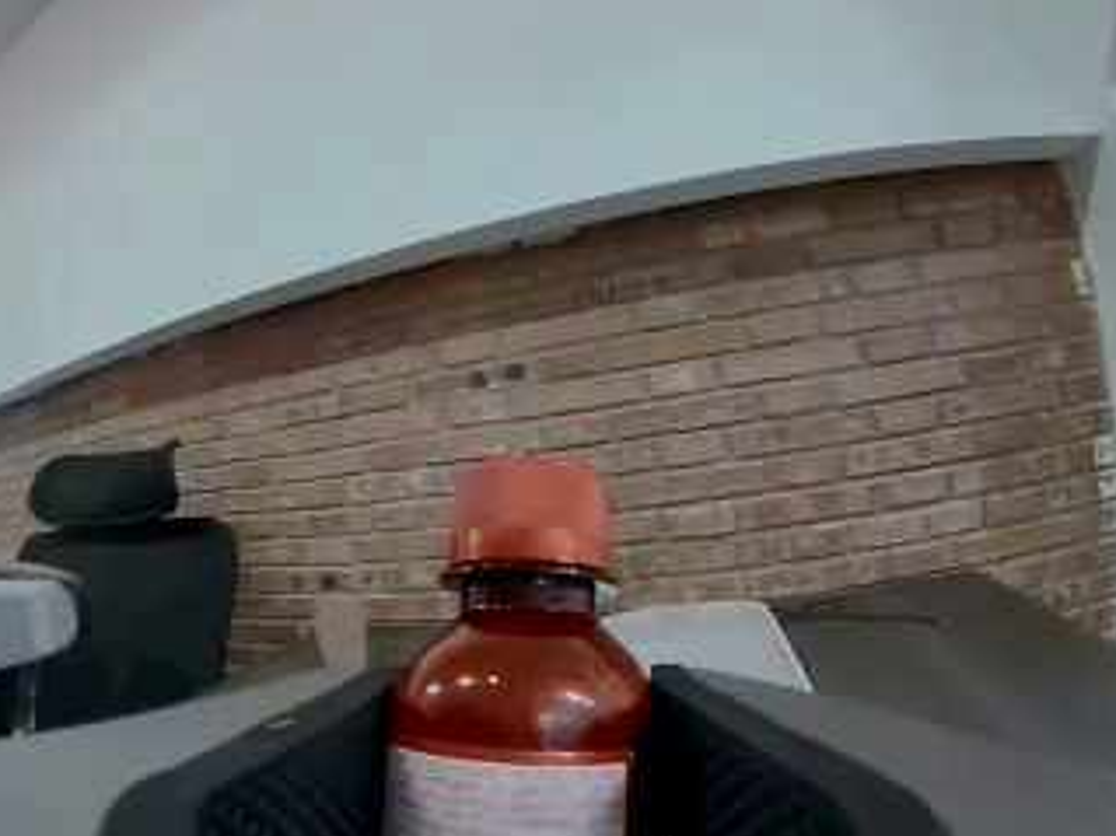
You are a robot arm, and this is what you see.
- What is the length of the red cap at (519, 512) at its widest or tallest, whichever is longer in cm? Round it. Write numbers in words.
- Three centimetres
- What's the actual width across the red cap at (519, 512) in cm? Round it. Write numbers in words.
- Two centimetres
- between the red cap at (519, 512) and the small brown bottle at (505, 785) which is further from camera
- The red cap
